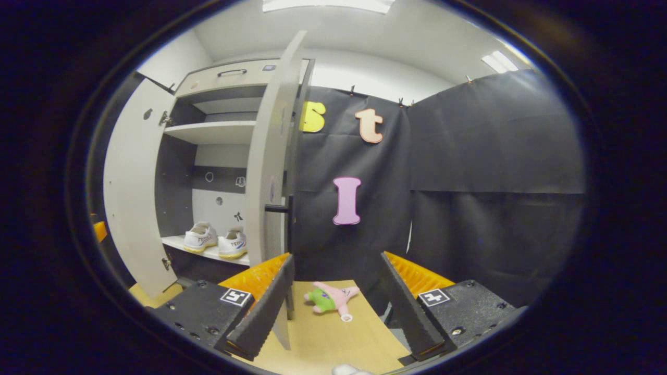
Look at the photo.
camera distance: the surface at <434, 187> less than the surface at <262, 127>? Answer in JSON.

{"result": false}

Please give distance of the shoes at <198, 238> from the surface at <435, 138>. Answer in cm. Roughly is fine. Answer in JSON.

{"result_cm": 125}

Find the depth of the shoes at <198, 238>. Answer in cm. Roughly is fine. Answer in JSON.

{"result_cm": 37}

